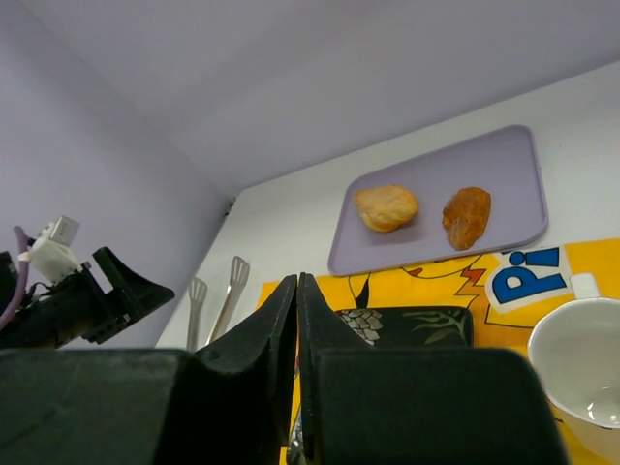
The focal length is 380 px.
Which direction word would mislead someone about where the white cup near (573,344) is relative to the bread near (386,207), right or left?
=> Left.
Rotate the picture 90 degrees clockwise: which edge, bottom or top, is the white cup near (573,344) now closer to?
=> Bottom.
